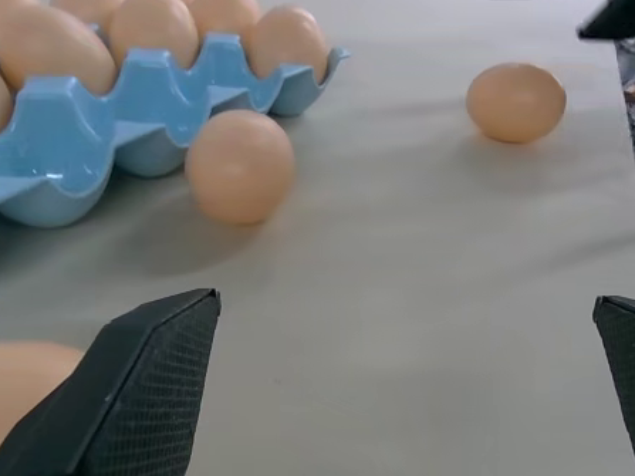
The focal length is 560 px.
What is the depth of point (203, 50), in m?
0.263
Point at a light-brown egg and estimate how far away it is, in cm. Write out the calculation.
Pixel: (240, 162)
Opposite edges: (214, 217), (265, 116)
Span in pixels = √((265 − 214)² + (217 − 116)²) = 113 px
Physical span ≈ 4.2 cm
Distance = focal length × physical span ÷ span in pixels = 560 × 4.2 ÷ 113 = 20.8 cm
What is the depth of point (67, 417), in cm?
6.1
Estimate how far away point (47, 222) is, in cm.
19.0
